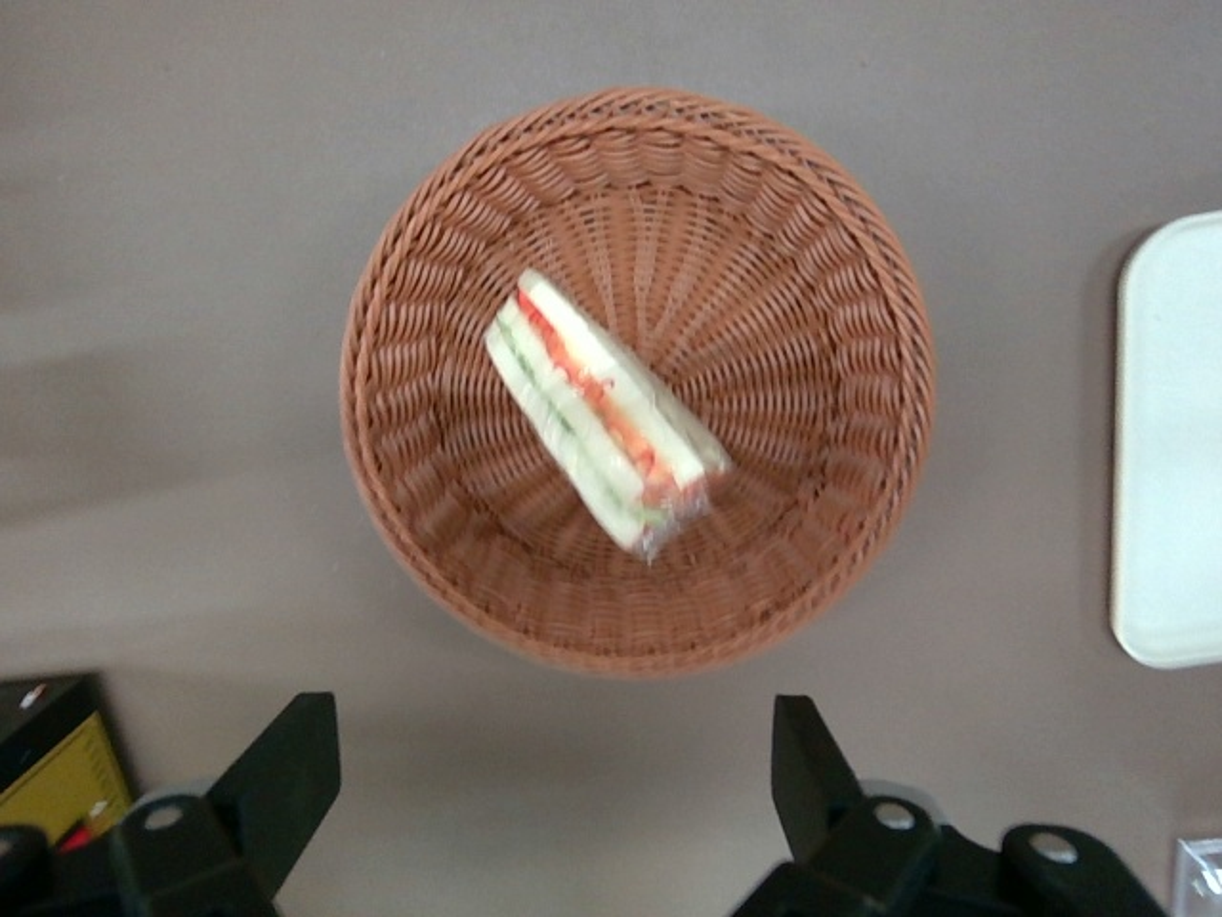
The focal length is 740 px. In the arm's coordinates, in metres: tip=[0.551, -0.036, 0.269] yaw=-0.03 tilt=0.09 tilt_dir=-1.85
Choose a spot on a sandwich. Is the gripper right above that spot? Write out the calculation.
Sandwich: at (600, 421)
Where the gripper would land: (592, 503)
Error right in the image ≈ 0.003 m
Error up in the image ≈ 0.032 m
Image right, in the arm's axes = (cos(yaw), sin(yaw)) = (cos(-0.03), sin(-0.03)) = (1.000, -0.030)
Image up, in the arm's axes = (-sin(yaw), cos(yaw)) = (0.030, 1.000)
Move = error right × image right + error up × image up = 0.003 × (1.000, -0.030) + 0.032 × (0.030, 1.000) = (0.004, 0.032) m
Goal = tip + move = (0.551, -0.036) + (0.004, 0.032) = (0.555, -0.004) m
Length of the move = √(0.004² + 0.032²) = 0.032 m
Lined up (within 0.02 m)? 0.032 ≥ 0.02, so no
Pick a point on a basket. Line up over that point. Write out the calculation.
Basket: at (831, 554)
Where the gripper would land: (592, 503)
Error right in the image ≈ 0.123 m
Error up in the image ≈ -0.051 m
Image right, in the arm's axes = (cos(yaw), sin(yaw)) = (cos(-0.03), sin(-0.03)) = (1.000, -0.030)
Image up, in the arm's axes = (-sin(yaw), cos(yaw)) = (0.030, 1.000)
Move = error right × image right + error up × image up = 0.123 × (1.000, -0.030) + (-0.051) × (0.030, 1.000) = (0.121, -0.055) m
Goal = tip + move = (0.551, -0.036) + (0.121, -0.055) = (0.672, -0.091) m
Length of the move = √(0.121² + (-0.055)²) = 0.133 m
Lined up already (within 0.02 m)? 0.133 ≥ 0.02, so no
